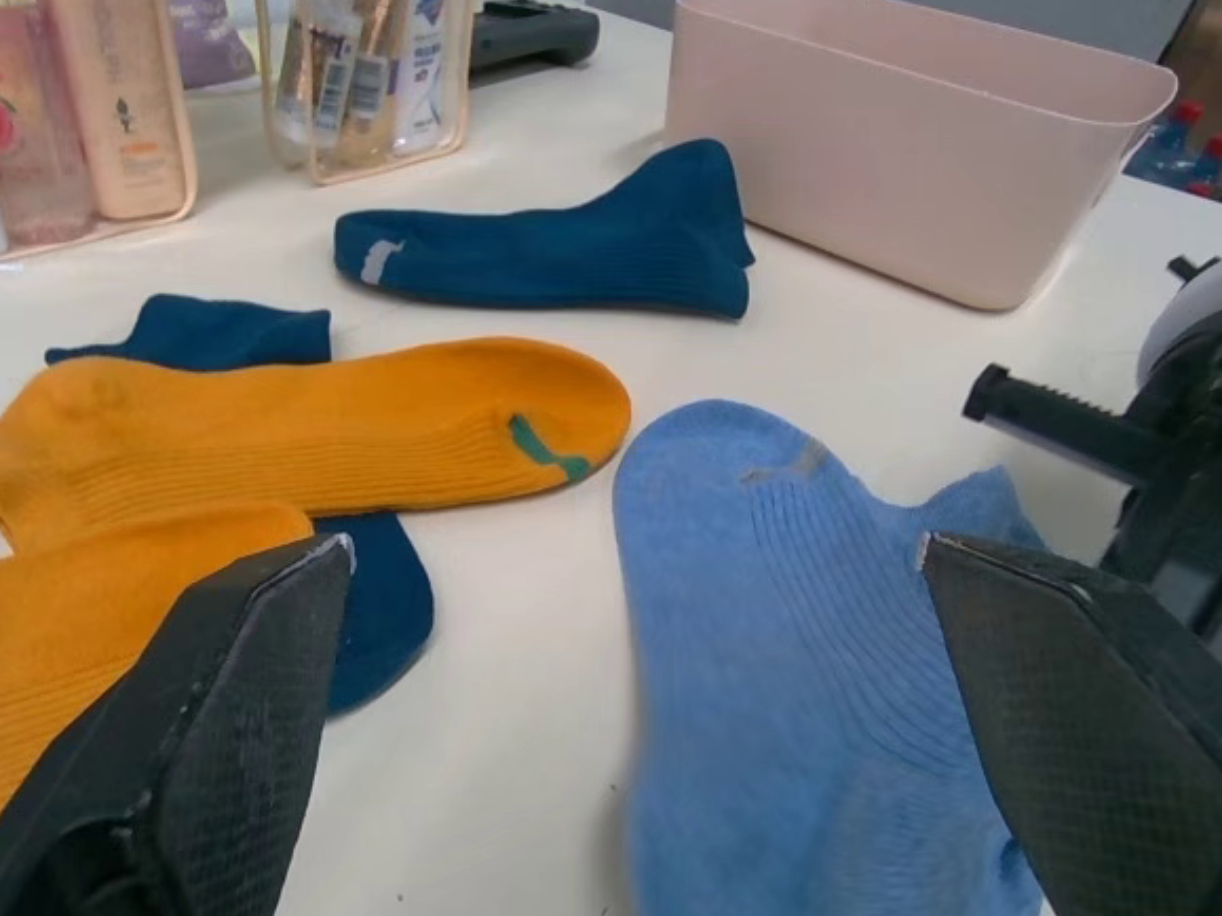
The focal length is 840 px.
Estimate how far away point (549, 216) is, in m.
0.41
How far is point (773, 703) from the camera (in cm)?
22.0
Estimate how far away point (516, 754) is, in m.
0.21
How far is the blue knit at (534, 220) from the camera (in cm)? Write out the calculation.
Physical span ≈ 18.5 cm
Edges: (359, 212), (744, 230)
Apparent span = √((744 − 359)² + (230 − 212)²) = 385 px
Distance from the camera = focal length × physical span / apparent span = 840 × 18.5 / 385 = 40.4 cm
